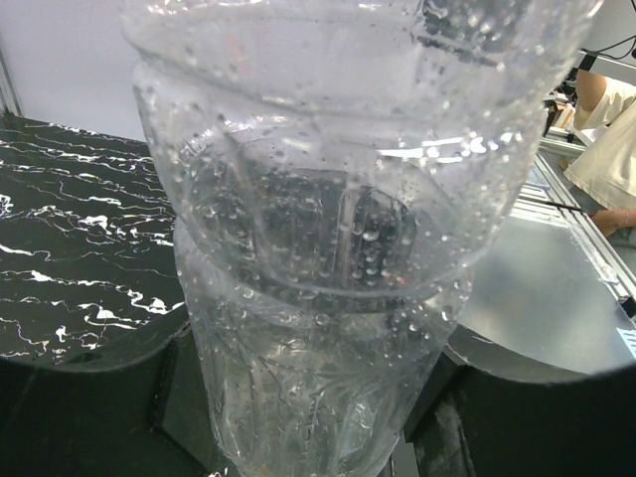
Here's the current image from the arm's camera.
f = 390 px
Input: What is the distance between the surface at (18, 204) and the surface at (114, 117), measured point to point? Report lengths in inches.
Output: approximately 12.0 in
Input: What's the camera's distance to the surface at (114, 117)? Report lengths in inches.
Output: approximately 32.1 in
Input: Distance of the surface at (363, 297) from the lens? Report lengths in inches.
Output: approximately 3.4 in
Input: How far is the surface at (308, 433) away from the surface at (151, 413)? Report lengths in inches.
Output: approximately 1.4 in
